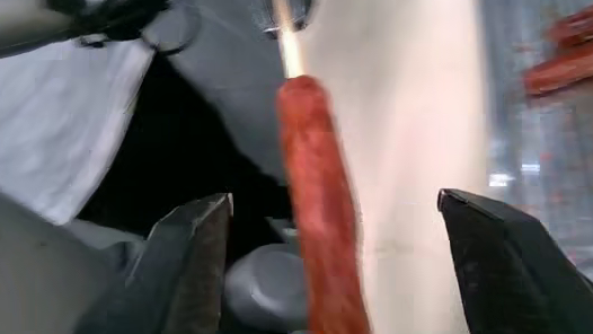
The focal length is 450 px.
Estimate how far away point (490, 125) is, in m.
0.26
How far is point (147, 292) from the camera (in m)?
0.06
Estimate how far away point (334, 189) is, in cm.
11.1
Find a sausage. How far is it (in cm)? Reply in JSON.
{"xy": [325, 212], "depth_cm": 10.9}
